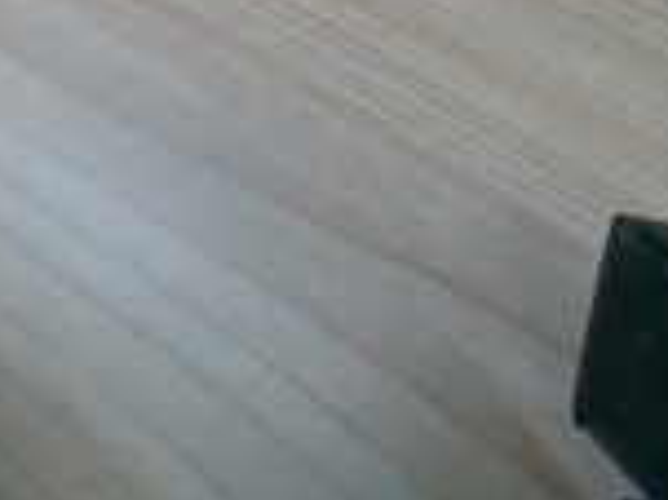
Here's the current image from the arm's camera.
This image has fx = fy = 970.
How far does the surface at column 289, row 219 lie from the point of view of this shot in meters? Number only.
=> 0.126
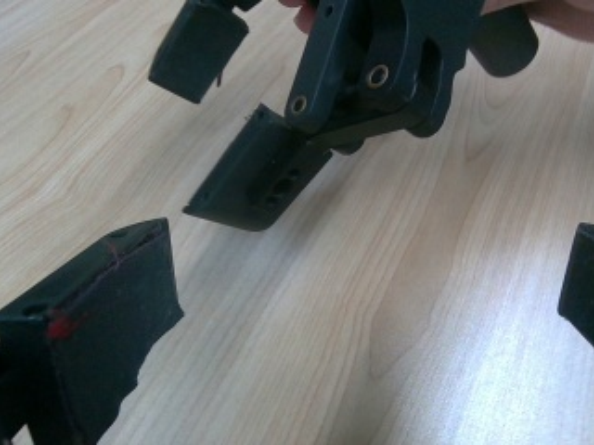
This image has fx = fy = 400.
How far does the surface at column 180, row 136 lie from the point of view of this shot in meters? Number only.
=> 0.235
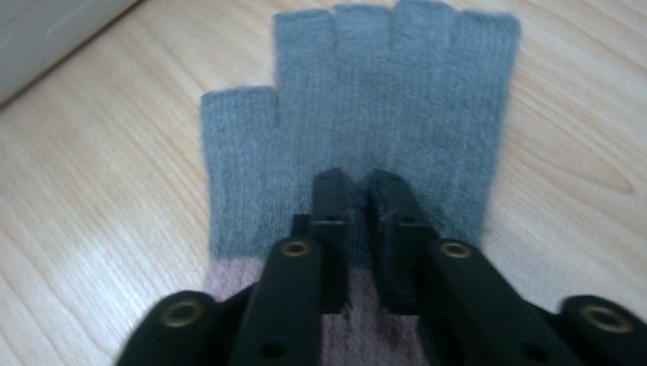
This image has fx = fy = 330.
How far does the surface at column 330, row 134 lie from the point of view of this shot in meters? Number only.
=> 0.102
